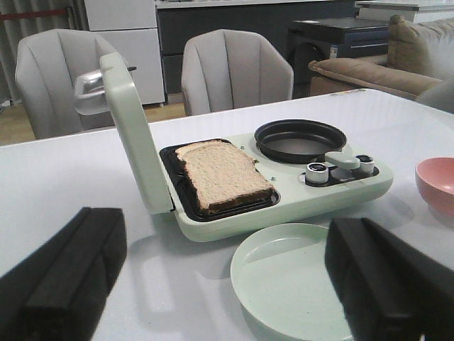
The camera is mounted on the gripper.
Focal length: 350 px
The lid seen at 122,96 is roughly 3.2 cm across.
